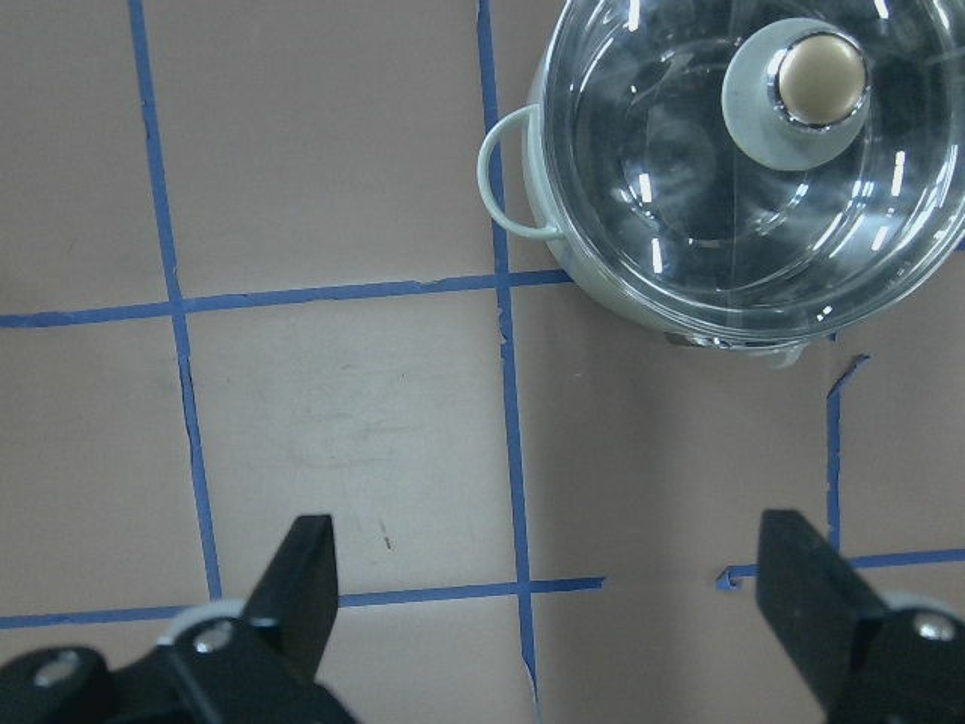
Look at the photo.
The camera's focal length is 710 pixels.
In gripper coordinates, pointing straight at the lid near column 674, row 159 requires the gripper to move up.
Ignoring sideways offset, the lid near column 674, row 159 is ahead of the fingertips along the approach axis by 32.0 centimetres.
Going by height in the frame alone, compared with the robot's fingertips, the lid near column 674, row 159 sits higher.
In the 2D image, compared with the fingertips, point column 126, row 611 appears lower.
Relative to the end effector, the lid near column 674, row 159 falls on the right.
